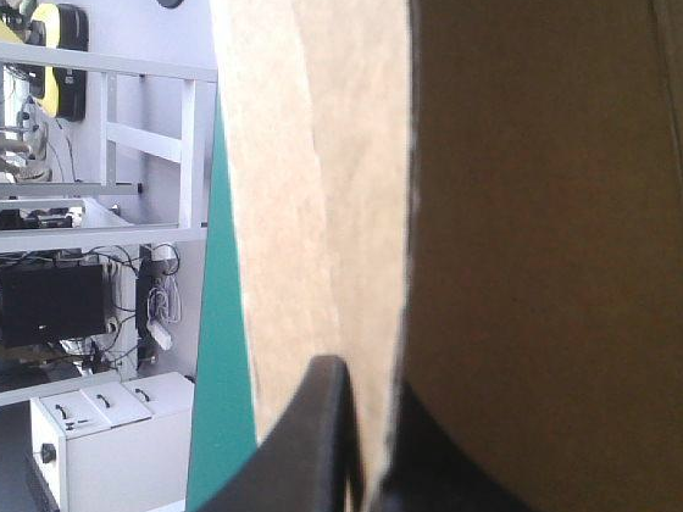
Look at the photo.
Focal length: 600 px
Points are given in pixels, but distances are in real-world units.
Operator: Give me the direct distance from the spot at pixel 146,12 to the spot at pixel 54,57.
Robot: 2.0 ft or so.
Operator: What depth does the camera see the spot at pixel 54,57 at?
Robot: About 4.2 ft from the camera.
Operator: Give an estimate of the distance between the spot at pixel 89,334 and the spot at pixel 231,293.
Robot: Just about 4.9 ft.
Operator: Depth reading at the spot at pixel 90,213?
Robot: It's 6.1 ft away.
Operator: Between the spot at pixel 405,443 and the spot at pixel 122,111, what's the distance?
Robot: roughly 7.0 ft
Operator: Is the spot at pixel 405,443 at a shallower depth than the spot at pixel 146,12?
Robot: Yes
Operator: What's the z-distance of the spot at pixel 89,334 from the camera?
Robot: Close to 6.0 ft.
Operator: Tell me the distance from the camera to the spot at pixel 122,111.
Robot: About 6.6 ft.
